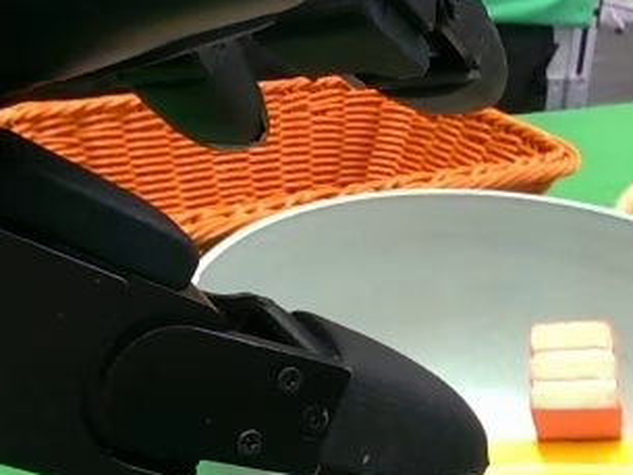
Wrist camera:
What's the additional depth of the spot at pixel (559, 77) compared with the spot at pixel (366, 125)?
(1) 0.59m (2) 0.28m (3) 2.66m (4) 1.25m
(1) 0.59m
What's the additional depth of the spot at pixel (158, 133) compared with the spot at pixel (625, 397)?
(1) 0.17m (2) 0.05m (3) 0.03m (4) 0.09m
(1) 0.17m
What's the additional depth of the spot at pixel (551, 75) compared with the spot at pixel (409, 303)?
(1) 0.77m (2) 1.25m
(1) 0.77m
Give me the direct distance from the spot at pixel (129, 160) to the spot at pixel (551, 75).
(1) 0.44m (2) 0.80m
(2) 0.80m
